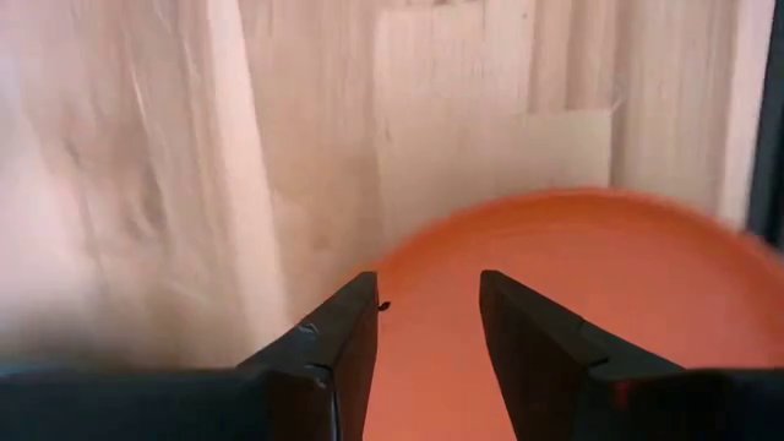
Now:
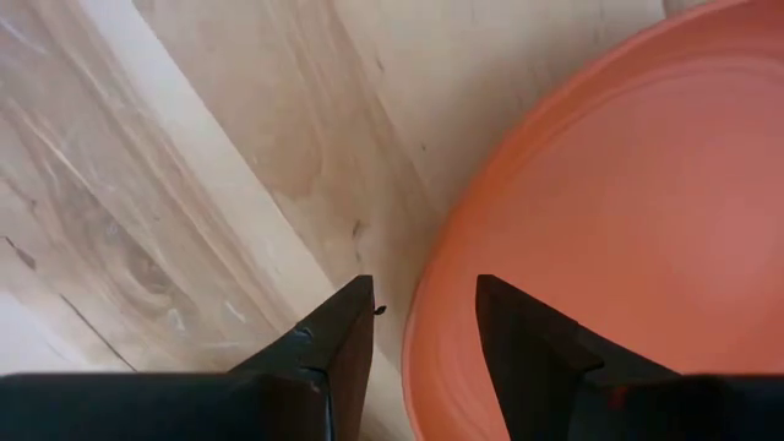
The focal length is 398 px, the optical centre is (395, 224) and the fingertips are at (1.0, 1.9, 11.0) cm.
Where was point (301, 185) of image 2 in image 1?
[294, 193]
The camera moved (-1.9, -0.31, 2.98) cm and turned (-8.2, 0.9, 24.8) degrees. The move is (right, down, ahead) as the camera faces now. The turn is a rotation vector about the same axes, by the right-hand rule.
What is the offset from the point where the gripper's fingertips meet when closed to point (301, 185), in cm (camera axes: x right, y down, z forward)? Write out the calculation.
Same point in image 1: (294, 193)
Lens distortion: small
Without the rotation = (294, 193) rotated by (8.2, -0.9, -24.8) degrees = (270, 184)
Parallax in x = 270 - 301 = -31 px
Pixels from centre = 270 - 395 = -125 px
Depth = (focal length * move right - pixels from centre * move ahead) / parallax = (398 * (-1.9) - (-125) * 2.98) / (-31) = (-756.2 - (-372.5)) / (-31) = -383.7 / (-31) = 12.4 cm
Right of the camera = (x - centre x) * depth / focal length = (301 - 395) * 12.4 / 398 = -2.9 cm
Down from the camera = (y - centre y) * depth / focal length = (185 - 224) * 12.4 / 398 = -1.2 cm
From the fingertips = (right, down, depth) - fingertips = (-2.9, -1.2, 12.4) - (1.0, 1.9, 11.0) = (-3.9, -3.1, 1.4) cm
Would the fingertips close on that exact spot? no
